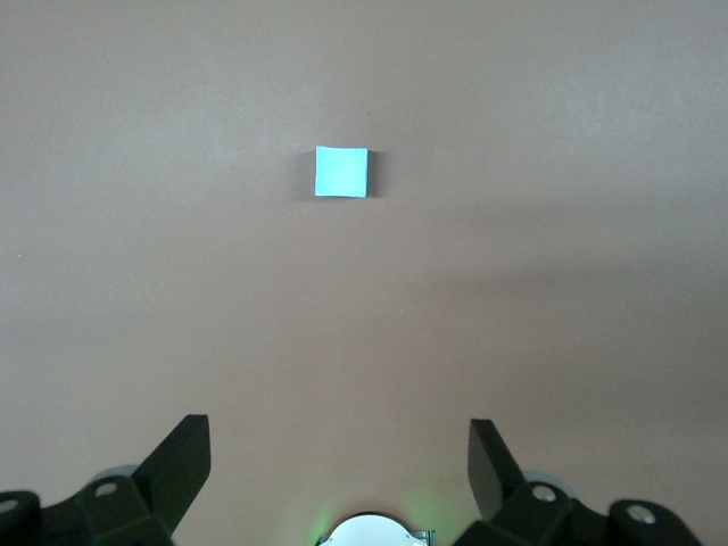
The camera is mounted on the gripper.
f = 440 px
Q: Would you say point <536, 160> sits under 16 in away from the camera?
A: No.
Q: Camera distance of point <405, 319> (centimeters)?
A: 63.5 cm.
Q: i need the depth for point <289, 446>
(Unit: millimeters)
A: 688 mm.
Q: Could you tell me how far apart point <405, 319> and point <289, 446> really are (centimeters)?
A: 27.5 cm.
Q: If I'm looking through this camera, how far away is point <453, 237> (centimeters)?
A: 60.7 cm.
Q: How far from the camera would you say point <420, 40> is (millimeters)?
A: 549 mm.
